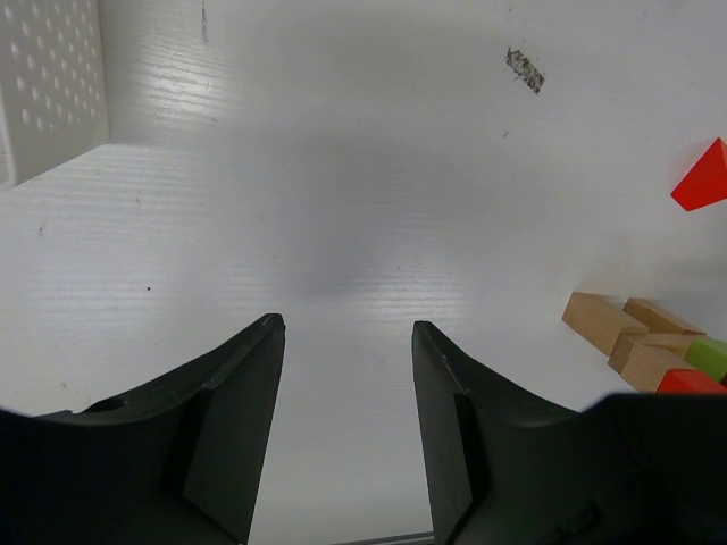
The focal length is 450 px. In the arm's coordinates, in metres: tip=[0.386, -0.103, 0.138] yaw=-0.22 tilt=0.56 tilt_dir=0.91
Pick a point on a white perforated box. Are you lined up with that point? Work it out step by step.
White perforated box: pixel (53, 118)
Where the gripper would land: (299, 228)
Gap right in the picture ≈ -0.091 m
Gap up in the picture ≈ 0.065 m
Picture right, in the arm's axes = (cos(yaw), sin(yaw)) = (cos(-0.22), sin(-0.22)) = (0.976, -0.218)
Picture up, in the arm's axes = (-sin(yaw), cos(yaw)) = (0.218, 0.976)
Move = gap right × picture right + gap up × picture up = -0.091 × (0.976, -0.218) + 0.065 × (0.218, 0.976) = (-0.075, 0.083) m
New position = tip + move = (0.386, -0.103) + (-0.075, 0.083) = (0.311, -0.020) m
Length of the move = √((-0.075)² + 0.083²) = 0.112 m
Lined up (within 0.02 m)? 0.112 ≥ 0.02, so no
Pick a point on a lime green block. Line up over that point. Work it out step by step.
Lime green block: pixel (708, 352)
Where the gripper would land: (299, 228)
Gap right in the picture ≈ 0.248 m
Gap up in the picture ≈ -0.079 m
Picture right, in the arm's axes = (cos(yaw), sin(yaw)) = (cos(-0.22), sin(-0.22)) = (0.976, -0.218)
Picture up, in the arm's axes = (-sin(yaw), cos(yaw)) = (0.218, 0.976)
Move = gap right × picture right + gap up × picture up = 0.248 × (0.976, -0.218) + (-0.079) × (0.218, 0.976) = (0.225, -0.131) m
New position = tip + move = (0.386, -0.103) + (0.225, -0.131) = (0.611, -0.234) m
Length of the move = √(0.225² + (-0.131)²) = 0.260 m
Already lined up (within 0.02 m)? 0.260 ≥ 0.02, so no
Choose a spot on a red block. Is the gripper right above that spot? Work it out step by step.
Red block: pixel (679, 380)
Where the gripper would land: (299, 228)
Gap right in the picture ≈ 0.200 m
Gap up in the picture ≈ -0.077 m
Picture right, in the arm's axes = (cos(yaw), sin(yaw)) = (cos(-0.22), sin(-0.22)) = (0.976, -0.218)
Picture up, in the arm's axes = (-sin(yaw), cos(yaw)) = (0.218, 0.976)
Move = gap right × picture right + gap up × picture up = 0.200 × (0.976, -0.218) + (-0.077) × (0.218, 0.976) = (0.178, -0.119) m
New position = tip + move = (0.386, -0.103) + (0.178, -0.119) = (0.564, -0.222) m
Length of the move = √(0.178² + (-0.119)²) = 0.214 m
Lined up (within 0.02 m)? 0.214 ≥ 0.02, so no
